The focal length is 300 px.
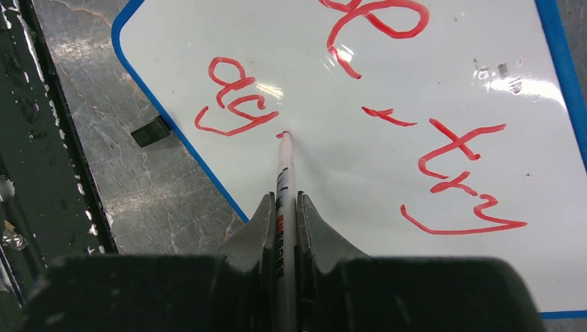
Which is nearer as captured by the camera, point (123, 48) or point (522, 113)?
point (522, 113)

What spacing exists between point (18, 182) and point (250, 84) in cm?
18.3

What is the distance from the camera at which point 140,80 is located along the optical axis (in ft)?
0.664

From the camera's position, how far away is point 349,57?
153 millimetres

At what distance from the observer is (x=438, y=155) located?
0.164m

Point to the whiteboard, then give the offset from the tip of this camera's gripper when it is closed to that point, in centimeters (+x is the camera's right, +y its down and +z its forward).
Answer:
(387, 69), offset (5.0, -6.6, 0.0)

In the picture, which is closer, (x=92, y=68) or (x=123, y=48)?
(x=123, y=48)

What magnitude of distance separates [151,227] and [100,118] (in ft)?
0.303

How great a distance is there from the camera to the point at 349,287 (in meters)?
0.032

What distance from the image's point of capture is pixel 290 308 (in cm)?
8.5

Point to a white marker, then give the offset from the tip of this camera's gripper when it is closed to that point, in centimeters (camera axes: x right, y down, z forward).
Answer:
[284,183], offset (-0.2, -0.9, -0.1)

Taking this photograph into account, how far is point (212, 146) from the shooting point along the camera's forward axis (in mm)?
213

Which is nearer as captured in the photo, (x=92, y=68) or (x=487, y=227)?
(x=487, y=227)

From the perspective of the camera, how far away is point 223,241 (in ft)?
0.857

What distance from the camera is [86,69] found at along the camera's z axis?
21.2 cm

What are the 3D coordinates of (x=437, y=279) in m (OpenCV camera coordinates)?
(0.016, 0.012, 0.032)

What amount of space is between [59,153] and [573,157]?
312 millimetres

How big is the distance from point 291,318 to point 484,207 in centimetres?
14.2

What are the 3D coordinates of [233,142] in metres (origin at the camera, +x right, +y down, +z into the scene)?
(-0.040, -0.017, 0.206)
